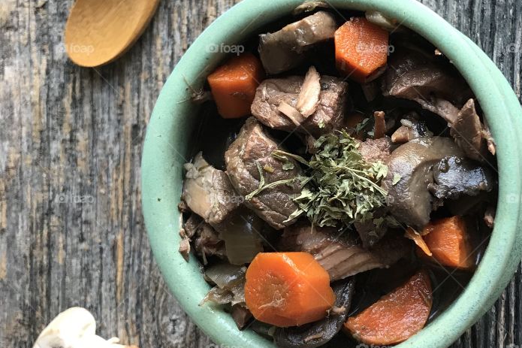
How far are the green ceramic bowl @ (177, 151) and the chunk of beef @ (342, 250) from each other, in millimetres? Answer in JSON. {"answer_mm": 59}
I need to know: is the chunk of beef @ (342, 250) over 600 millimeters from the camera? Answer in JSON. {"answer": false}
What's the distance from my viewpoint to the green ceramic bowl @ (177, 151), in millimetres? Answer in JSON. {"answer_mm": 382}
